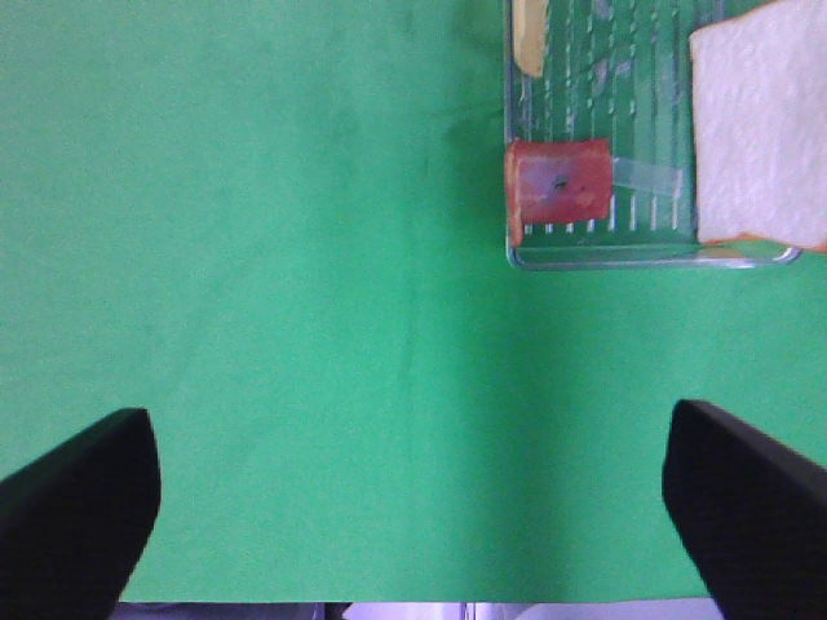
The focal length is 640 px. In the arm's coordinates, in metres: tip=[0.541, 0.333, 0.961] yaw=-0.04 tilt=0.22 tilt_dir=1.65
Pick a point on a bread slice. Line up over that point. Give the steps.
Bread slice: at (759, 63)
Spot straight below the gripper: (413, 278)
Gap right in the picture ≈ 0.148 m
Gap up in the picture ≈ 0.105 m
Picture right, in the arm's axes = (cos(yaw), sin(yaw)) = (cos(-0.04), sin(-0.04)) = (0.999, -0.040)
Picture up, in the arm's axes = (-sin(yaw), cos(yaw)) = (0.040, 0.999)
Move = gap right * picture right + gap up * picture up = 0.148 * (0.999, -0.040) + 0.105 * (0.040, 0.999) = (0.152, 0.099) m
Target = tip + move = (0.541, 0.333) + (0.152, 0.099) = (0.693, 0.432) m
Distance to move = sqrt(0.152^2 + 0.099^2) = 0.181 m
Lined up before moving (within 0.02 m)? 0.181 >= 0.02, so no
